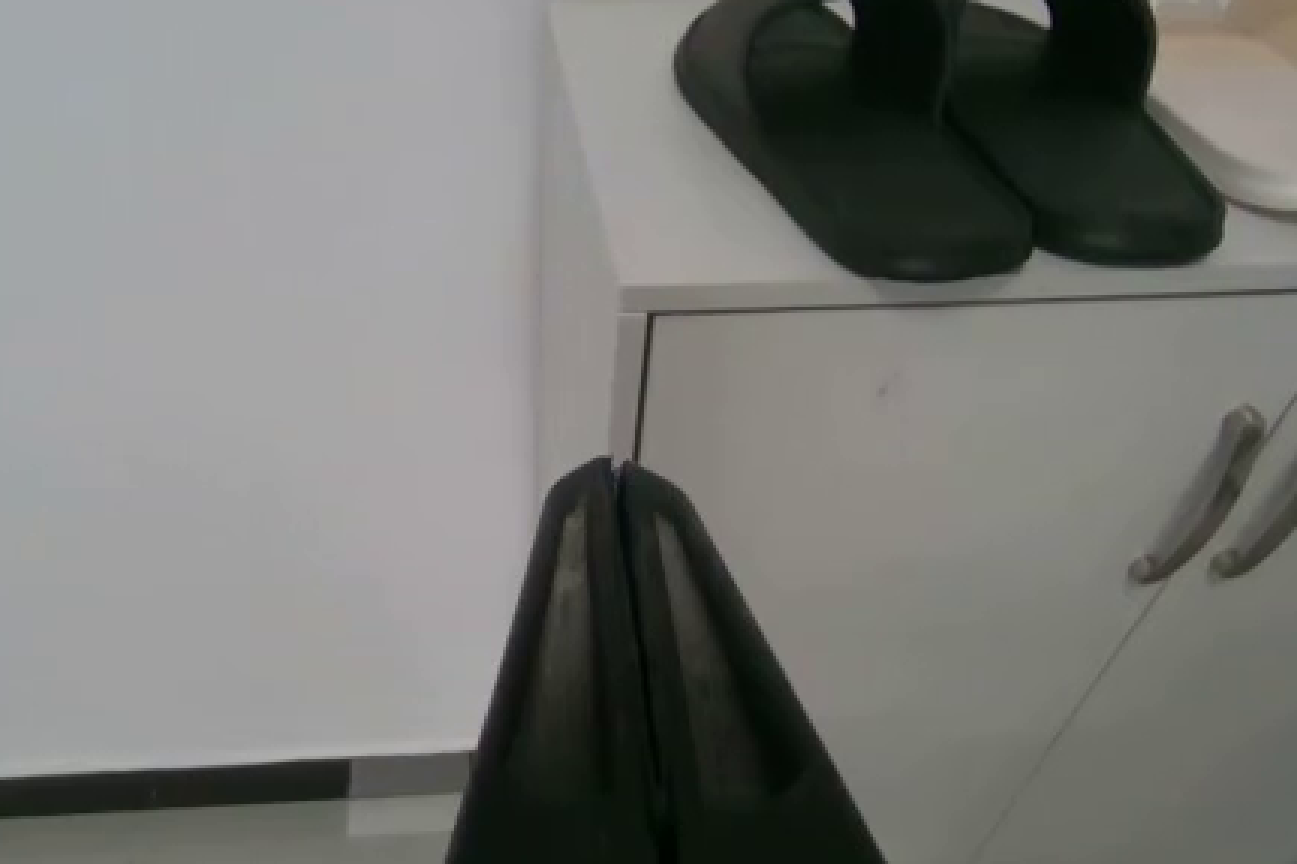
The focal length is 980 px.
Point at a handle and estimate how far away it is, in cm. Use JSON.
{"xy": [1217, 483], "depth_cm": 36.1}
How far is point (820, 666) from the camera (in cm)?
42.9
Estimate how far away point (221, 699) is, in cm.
84.4
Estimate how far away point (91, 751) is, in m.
0.881
